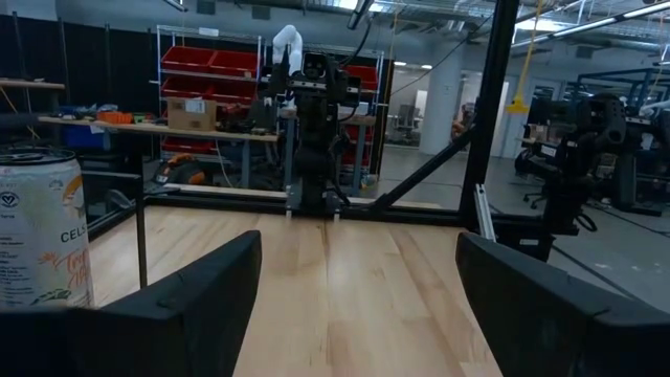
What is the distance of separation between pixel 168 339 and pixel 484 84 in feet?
2.61

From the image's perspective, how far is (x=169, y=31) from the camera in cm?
401.9

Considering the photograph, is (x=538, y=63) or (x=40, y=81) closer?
(x=40, y=81)

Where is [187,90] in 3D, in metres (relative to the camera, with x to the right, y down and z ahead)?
(-1.757, -1.190, 3.969)

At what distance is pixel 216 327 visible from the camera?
0.226 ft

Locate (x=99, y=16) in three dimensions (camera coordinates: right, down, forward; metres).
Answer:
(-2.809, -2.078, 3.969)

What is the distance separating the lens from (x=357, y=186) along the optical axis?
323.1cm

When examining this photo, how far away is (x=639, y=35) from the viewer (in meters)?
4.53

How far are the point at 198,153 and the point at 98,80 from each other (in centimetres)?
178.8

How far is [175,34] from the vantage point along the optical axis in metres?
4.03

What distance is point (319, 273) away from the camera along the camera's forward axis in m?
0.52

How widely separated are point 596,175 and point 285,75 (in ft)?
2.39

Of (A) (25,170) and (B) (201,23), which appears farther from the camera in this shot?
(B) (201,23)

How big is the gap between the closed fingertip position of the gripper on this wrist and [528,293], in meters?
0.05

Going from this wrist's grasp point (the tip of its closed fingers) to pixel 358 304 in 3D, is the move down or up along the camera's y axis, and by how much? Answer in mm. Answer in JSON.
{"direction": "down", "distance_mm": 132}

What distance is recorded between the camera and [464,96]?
4957mm

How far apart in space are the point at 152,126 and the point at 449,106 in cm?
389.3

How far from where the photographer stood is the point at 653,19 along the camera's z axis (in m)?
4.47

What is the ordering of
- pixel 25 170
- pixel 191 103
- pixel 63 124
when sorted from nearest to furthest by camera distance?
1. pixel 25 170
2. pixel 191 103
3. pixel 63 124

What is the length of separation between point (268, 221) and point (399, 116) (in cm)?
449.0

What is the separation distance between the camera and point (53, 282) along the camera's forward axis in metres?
0.24

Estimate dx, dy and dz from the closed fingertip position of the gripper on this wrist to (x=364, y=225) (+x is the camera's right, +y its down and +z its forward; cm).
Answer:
(5.1, 5.6, 64.1)

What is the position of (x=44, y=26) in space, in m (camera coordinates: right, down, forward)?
(-3.077, -1.735, 3.533)

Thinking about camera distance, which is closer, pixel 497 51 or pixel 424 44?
pixel 497 51

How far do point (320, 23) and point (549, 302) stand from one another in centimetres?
505.1

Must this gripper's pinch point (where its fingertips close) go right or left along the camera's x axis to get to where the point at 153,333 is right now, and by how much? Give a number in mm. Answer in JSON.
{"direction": "left", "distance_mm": 36}

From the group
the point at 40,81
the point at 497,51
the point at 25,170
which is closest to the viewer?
the point at 25,170
